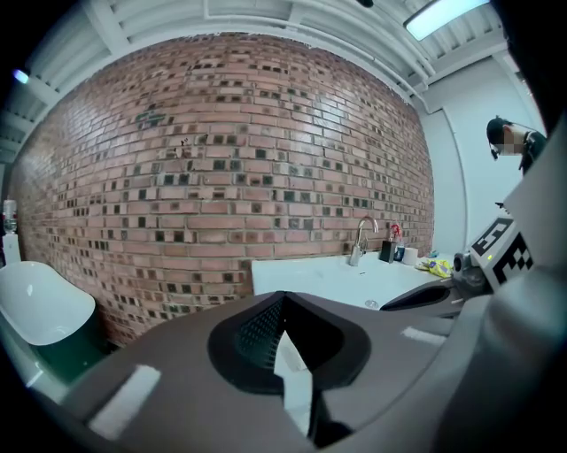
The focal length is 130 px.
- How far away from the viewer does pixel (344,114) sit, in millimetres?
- That's 638 millimetres.
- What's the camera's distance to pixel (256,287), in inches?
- That's 16.3 inches.
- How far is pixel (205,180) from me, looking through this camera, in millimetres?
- 493 millimetres.
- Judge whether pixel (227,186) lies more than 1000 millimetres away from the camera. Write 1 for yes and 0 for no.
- 0
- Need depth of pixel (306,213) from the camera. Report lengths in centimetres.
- Roughly 61.5 centimetres from the viewpoint.
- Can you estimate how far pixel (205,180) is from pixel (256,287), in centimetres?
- ~46.8 centimetres
